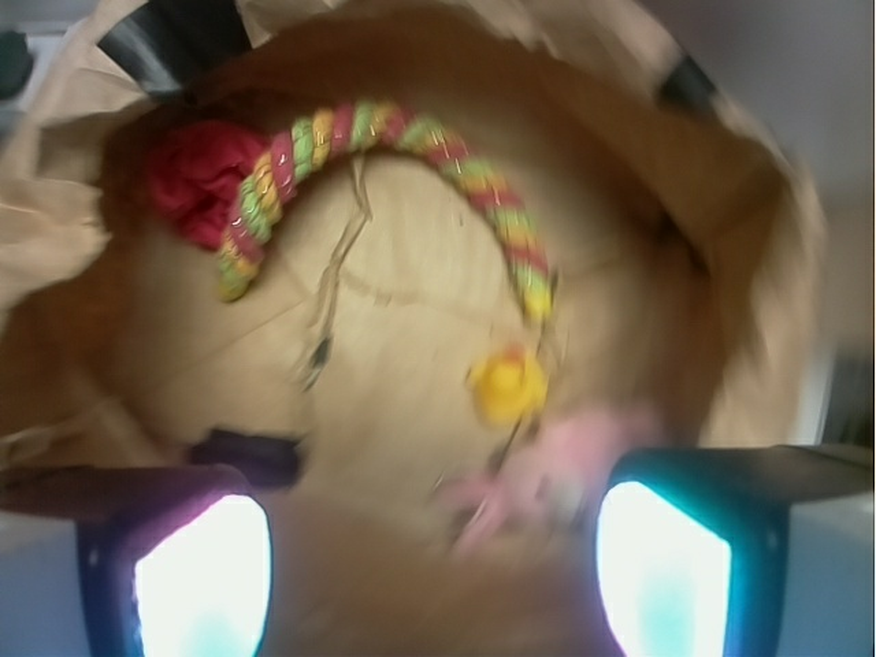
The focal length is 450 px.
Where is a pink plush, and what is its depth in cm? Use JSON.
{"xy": [555, 478], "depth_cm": 19.1}
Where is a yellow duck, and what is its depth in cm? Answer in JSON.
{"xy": [509, 382], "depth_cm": 20.2}
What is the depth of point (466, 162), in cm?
21.4
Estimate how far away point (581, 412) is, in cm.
20.6
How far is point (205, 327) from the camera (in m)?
0.212
